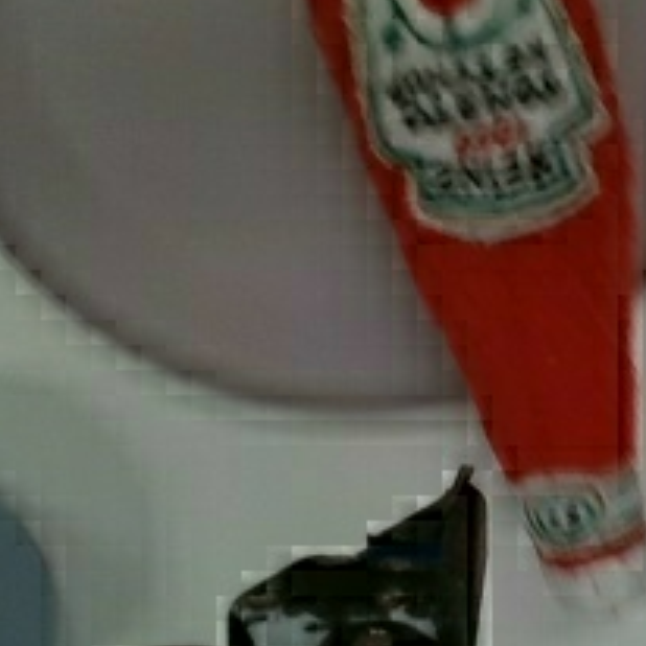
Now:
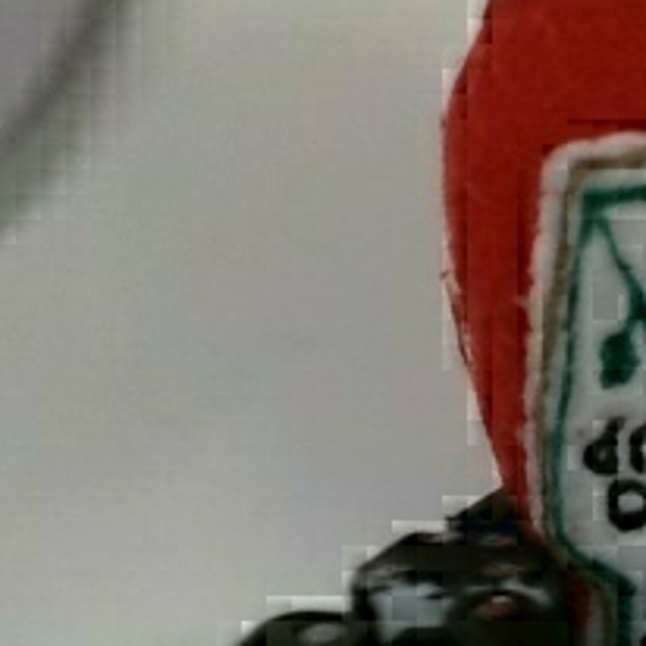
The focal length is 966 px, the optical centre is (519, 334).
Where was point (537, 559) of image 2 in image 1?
on the gripper
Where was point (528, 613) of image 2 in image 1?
on the gripper
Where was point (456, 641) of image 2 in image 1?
on the gripper
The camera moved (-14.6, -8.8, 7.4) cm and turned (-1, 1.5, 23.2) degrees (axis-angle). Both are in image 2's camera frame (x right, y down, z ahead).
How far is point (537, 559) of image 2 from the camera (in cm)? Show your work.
Match in image 1: it moves with the camera, so can't triangulate
Depth ≈ 12.1 cm
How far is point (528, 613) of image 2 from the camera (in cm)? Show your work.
Match in image 1: it moves with the camera, so can't triangulate
Depth ≈ 10.9 cm
